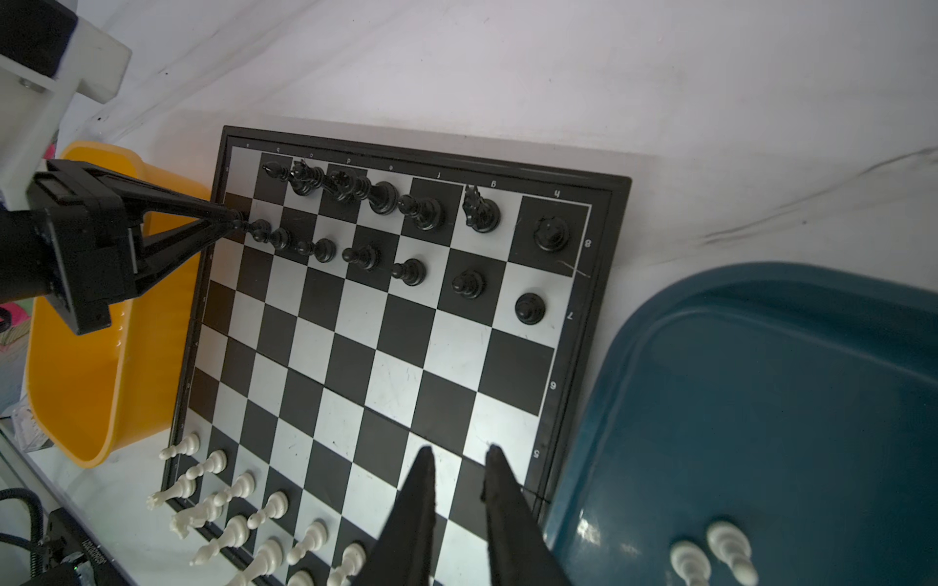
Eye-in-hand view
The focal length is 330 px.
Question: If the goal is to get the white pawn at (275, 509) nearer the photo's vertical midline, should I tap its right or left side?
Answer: left

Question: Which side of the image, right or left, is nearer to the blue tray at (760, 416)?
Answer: right

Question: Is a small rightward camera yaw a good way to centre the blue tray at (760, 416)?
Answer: yes

